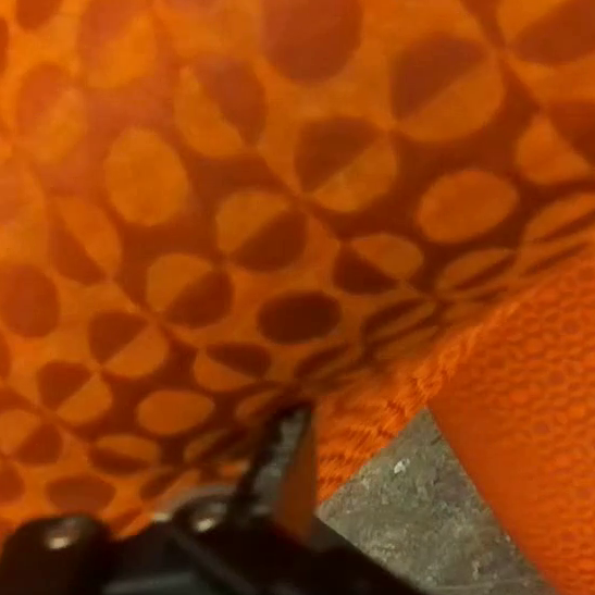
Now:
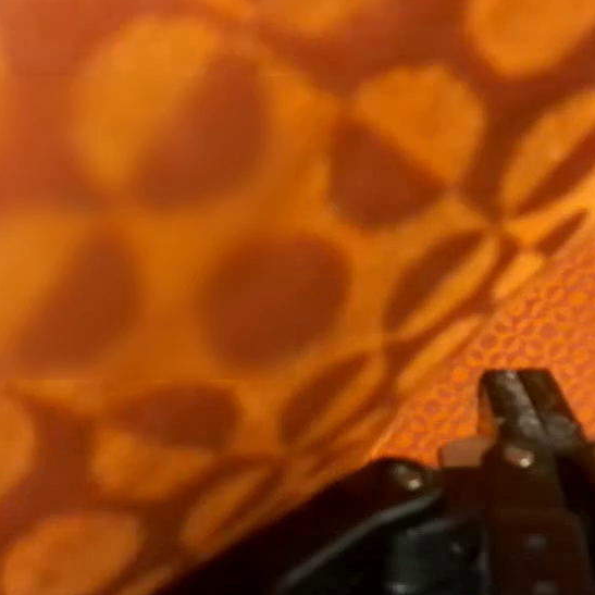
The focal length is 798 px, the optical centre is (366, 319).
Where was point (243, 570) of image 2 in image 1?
on the gripper
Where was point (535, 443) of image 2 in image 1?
on the gripper
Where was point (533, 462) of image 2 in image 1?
on the gripper
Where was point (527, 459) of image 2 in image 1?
on the gripper
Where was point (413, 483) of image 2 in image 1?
on the gripper
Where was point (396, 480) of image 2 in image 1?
on the gripper
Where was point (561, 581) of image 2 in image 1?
on the gripper
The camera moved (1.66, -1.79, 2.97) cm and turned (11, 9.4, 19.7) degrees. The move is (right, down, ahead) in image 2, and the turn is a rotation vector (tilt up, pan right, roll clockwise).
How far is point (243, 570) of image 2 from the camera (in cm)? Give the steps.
Match in image 1: it moves with the camera, so can't triangulate
Depth: about 9.9 cm
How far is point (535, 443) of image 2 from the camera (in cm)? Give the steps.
Match in image 1: it moves with the camera, so can't triangulate
Depth: about 13.4 cm
